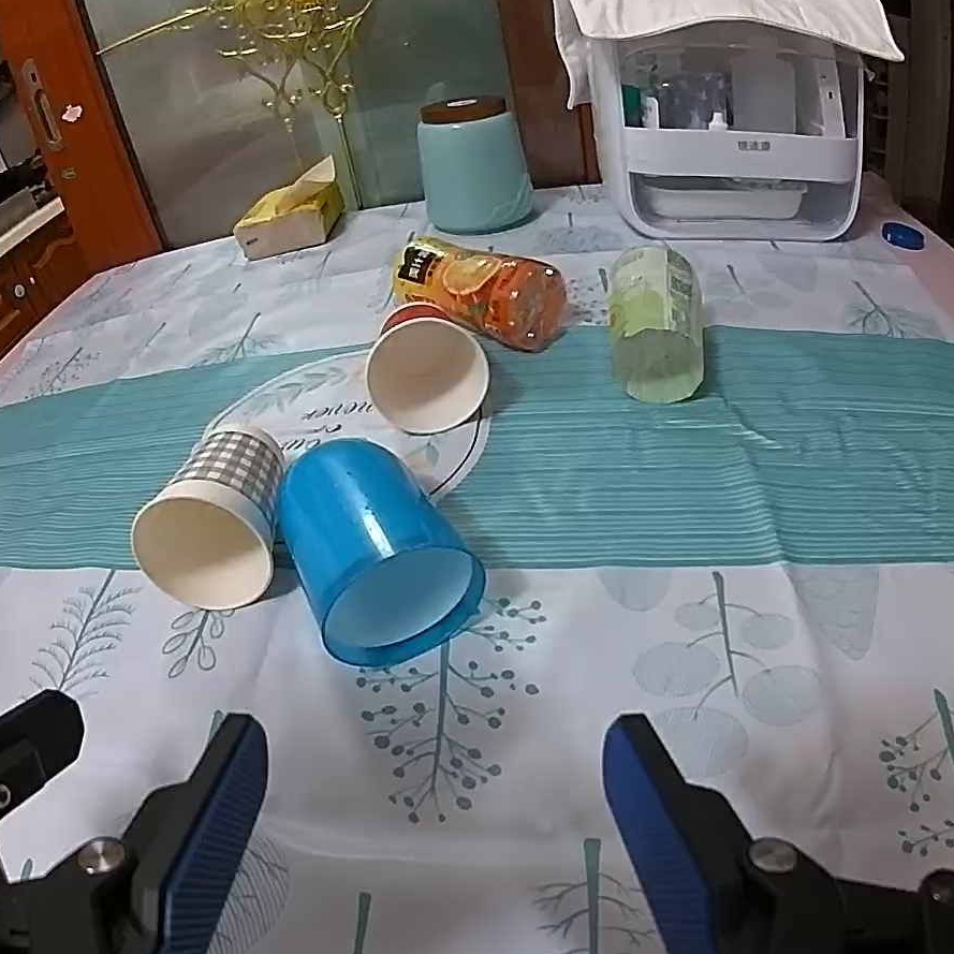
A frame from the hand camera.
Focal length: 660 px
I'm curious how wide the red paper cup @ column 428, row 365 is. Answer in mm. 72 millimeters
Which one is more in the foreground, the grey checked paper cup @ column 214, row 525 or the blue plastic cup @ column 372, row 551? the blue plastic cup
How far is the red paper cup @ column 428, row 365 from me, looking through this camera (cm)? 37.4 centimeters
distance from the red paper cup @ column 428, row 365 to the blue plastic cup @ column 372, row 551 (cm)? 16.2 centimeters
